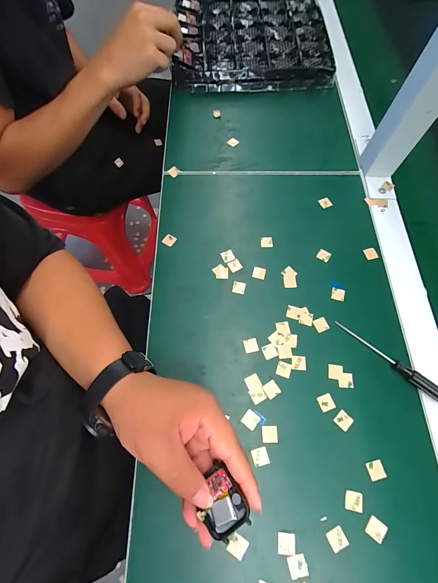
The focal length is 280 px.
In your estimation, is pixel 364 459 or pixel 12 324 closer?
pixel 12 324

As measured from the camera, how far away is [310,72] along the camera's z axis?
466 millimetres

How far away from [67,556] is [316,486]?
26.9 centimetres

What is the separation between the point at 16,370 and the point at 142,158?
1.864 feet

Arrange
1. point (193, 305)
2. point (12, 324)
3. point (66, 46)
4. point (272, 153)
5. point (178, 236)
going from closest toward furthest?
1. point (12, 324)
2. point (193, 305)
3. point (178, 236)
4. point (272, 153)
5. point (66, 46)

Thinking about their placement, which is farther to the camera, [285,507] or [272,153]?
[272,153]

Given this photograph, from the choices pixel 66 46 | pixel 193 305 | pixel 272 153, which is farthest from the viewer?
pixel 66 46

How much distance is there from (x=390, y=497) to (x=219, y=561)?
6.64 inches

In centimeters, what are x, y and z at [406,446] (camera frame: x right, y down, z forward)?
(18.6, 15.4, 27.8)

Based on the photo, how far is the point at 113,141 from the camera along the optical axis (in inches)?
23.42

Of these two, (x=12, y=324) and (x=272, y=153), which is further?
(x=272, y=153)

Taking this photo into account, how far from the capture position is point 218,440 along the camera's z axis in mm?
222

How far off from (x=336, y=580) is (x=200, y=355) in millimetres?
227

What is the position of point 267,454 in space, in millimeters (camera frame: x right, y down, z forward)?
(48, 163, 278)

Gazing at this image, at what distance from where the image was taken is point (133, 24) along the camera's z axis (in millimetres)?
369

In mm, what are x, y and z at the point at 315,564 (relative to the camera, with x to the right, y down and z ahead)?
(85, 240, 246)

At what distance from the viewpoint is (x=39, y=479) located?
0.813 feet

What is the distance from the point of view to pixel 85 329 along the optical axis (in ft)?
0.97

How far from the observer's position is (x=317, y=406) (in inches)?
11.62

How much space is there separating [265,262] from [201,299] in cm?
9.7

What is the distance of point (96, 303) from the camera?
12.58 inches

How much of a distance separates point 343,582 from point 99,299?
1.175 ft

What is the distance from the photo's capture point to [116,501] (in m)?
0.34
